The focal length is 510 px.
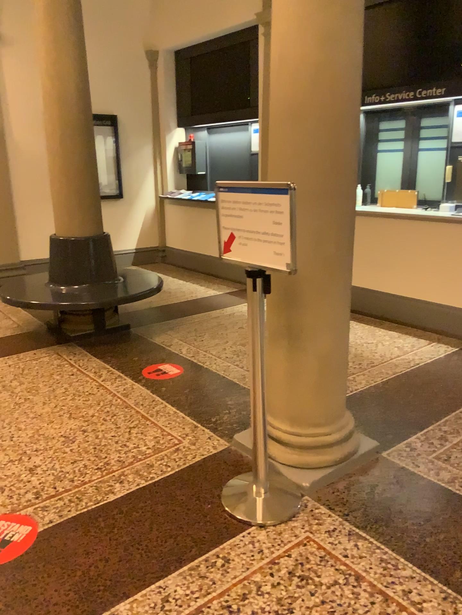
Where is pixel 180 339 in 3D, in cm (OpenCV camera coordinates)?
(-42, 32, 432)

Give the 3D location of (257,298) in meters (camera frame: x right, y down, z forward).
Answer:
(0.12, -0.01, 2.28)

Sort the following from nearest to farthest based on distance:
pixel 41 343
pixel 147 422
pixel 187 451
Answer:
pixel 187 451
pixel 147 422
pixel 41 343

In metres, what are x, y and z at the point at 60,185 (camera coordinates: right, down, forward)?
(-1.38, -0.94, 4.16)

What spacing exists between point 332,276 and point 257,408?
0.68 meters

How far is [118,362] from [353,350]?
1.81 m

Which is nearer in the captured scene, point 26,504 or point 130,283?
point 26,504

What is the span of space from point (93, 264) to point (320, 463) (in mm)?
2730

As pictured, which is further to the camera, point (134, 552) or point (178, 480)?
point (178, 480)

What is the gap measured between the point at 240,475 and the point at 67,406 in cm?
132

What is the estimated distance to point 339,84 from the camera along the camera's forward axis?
79.4 inches

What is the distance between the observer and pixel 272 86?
2.07m

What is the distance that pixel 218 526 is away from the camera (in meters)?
2.07

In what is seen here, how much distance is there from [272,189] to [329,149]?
43cm

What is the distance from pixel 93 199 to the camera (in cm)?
439

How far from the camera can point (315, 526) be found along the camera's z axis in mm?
2055

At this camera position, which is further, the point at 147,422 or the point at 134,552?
the point at 147,422

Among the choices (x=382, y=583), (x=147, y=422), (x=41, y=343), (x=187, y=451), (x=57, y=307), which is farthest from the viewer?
(x=41, y=343)

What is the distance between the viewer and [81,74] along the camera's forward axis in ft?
13.4

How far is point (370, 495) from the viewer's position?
2248mm

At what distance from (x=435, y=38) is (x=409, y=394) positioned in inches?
123

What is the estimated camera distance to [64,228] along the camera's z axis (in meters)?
4.26

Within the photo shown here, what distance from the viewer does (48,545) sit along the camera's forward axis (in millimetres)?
1979
